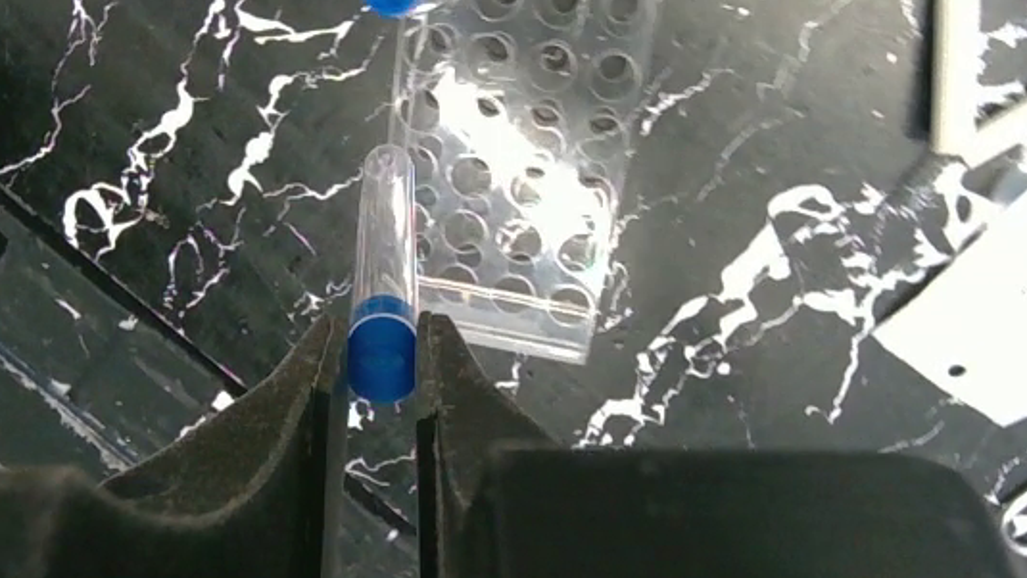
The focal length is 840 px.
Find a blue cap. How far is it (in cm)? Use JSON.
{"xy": [381, 337], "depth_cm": 13.9}
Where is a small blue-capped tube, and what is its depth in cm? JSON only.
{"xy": [381, 285], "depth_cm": 15.3}
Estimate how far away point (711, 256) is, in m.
0.292
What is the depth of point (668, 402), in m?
0.315
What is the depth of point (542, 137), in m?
0.288
